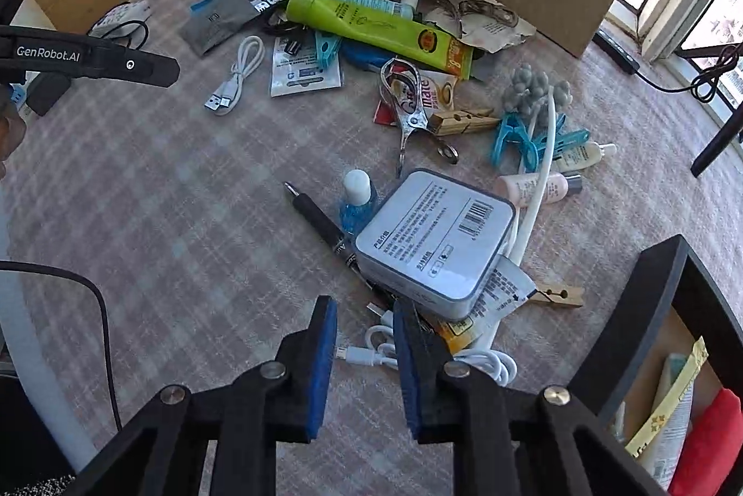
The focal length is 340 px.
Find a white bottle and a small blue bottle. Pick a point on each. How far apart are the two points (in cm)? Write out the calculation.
White bottle: at (519, 188), depth: about 18.2 cm
Small blue bottle: at (358, 198), depth: about 16.2 cm
Offset in the image plane: about 9.4 cm
Depth offset = 18.2 - 16.2 = 2.0 cm
Straight-line distance = sqrt(offset in the image plane^2 + depth offset^2) = sqrt(9.4^2 + 2.0^2) = 9.6 cm
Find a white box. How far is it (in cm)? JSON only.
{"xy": [431, 245], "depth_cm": 15.7}
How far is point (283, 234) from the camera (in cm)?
20.5
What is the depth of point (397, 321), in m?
0.10
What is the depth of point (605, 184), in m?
0.21
